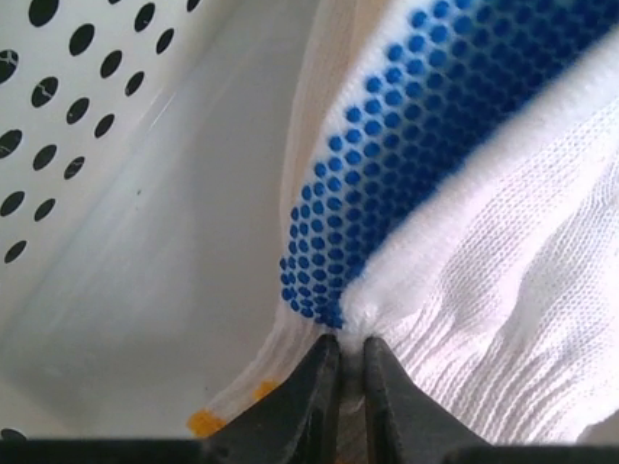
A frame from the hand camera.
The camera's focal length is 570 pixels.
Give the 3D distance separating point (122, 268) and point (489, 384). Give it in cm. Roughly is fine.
approx 12 cm

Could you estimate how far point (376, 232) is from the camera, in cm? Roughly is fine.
Approximately 14 cm.

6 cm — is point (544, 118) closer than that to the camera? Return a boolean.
false

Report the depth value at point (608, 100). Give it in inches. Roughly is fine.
The camera is 5 in from point (608, 100).

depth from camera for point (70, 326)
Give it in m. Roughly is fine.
0.19 m, roughly.

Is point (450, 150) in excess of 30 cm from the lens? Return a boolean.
false

